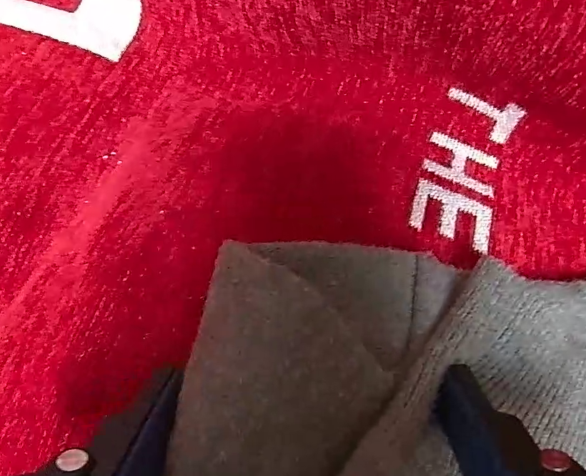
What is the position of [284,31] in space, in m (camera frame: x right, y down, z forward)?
(-0.004, -0.086, 0.170)

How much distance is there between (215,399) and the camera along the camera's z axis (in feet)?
0.32

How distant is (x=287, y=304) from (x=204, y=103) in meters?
0.12

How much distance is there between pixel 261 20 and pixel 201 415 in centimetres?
15.2

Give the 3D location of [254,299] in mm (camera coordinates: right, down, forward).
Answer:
(-10, 15, 110)

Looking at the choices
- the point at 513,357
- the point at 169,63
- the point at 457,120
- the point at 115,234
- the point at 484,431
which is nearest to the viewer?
the point at 484,431

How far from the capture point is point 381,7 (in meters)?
0.14

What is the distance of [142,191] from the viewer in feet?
0.53

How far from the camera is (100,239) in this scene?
0.488ft

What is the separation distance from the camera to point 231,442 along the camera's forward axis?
9.4 cm

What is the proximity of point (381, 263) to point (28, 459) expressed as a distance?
12.6 cm

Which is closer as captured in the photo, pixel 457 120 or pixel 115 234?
pixel 115 234

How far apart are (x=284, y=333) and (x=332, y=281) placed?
2.4 centimetres

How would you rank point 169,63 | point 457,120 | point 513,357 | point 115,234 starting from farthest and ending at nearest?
1. point 169,63
2. point 457,120
3. point 115,234
4. point 513,357

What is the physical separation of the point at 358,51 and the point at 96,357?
0.491ft

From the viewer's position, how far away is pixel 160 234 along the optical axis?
150 mm

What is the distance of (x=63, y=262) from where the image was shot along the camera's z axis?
0.15 m

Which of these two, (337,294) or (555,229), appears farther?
(555,229)

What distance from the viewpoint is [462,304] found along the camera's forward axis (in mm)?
124

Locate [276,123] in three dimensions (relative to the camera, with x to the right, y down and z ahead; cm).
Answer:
(-0.7, -4.8, 18.0)

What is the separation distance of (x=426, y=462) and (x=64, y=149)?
0.611 feet

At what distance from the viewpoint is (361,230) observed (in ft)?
0.50

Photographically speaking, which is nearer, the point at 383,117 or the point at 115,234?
the point at 115,234
